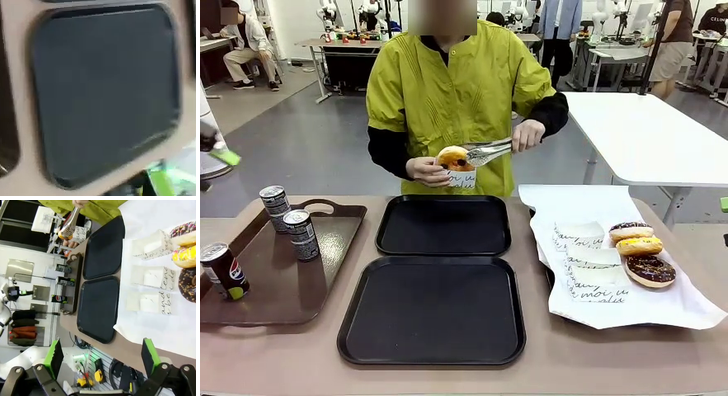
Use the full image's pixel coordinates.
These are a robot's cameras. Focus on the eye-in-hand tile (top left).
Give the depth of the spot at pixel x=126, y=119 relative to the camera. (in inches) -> 24 in
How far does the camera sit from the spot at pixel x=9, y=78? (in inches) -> 16 in
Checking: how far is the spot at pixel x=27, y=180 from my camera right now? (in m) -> 0.47 m
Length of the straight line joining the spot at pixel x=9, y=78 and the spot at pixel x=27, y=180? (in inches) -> 6 in
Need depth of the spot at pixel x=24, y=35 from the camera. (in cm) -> 44 cm
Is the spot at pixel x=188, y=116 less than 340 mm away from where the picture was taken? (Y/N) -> N
